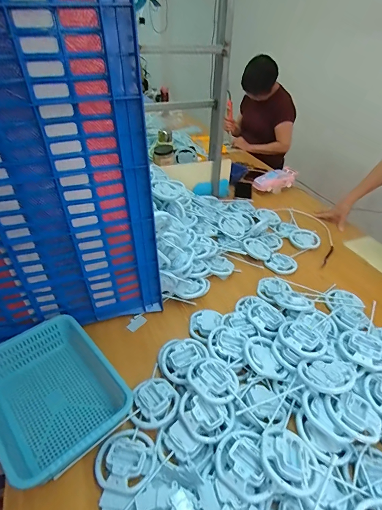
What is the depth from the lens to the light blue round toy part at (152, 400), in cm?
61.2
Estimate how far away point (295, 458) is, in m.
0.483
